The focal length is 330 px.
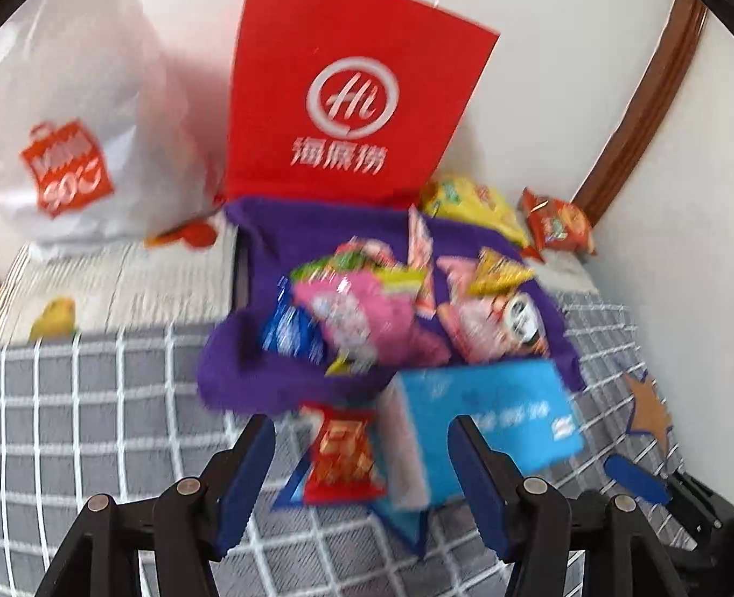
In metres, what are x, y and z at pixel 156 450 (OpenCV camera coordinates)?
(-0.144, 0.099, 0.174)

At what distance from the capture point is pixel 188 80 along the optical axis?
298mm

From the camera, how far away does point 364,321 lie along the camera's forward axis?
22.2 cm

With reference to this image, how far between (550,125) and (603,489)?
1.885 feet

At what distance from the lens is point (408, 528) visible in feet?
0.625

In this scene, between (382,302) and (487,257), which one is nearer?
(382,302)

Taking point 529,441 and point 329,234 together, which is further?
point 329,234

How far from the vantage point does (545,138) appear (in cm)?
49.8

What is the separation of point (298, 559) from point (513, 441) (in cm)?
16.3

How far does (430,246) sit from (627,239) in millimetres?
525

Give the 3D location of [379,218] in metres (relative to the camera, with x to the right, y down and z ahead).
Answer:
(0.014, -0.091, 0.370)

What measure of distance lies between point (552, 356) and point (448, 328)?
117mm

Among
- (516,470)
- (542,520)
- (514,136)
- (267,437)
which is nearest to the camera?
(542,520)

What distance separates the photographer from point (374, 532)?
0.603ft

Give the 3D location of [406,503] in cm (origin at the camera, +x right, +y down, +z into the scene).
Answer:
(2.6, 13.0, 18.2)

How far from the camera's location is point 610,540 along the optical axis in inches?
1.78

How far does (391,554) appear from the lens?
17.4 centimetres

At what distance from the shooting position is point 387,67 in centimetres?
25.3

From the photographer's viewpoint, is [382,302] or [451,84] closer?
[382,302]

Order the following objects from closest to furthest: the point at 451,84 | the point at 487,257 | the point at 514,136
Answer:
the point at 451,84
the point at 487,257
the point at 514,136

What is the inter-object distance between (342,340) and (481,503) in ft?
0.537

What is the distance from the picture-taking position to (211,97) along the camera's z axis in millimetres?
324

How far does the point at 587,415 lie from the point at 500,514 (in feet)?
1.097
